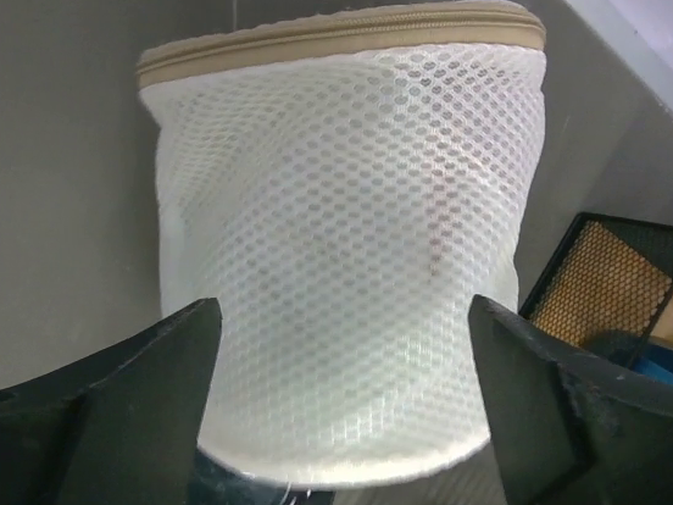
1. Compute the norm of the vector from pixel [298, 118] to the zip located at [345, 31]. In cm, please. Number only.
3.2
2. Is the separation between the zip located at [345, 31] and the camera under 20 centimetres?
yes
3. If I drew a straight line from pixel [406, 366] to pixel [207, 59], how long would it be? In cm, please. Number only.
12.4
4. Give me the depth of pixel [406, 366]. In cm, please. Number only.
16.8
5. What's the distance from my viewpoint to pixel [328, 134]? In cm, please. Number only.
15.5
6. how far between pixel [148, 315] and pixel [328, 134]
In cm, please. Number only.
18.0
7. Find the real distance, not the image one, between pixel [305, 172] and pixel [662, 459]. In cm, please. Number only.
12.4
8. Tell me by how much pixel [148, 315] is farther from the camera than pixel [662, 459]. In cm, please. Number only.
22.0
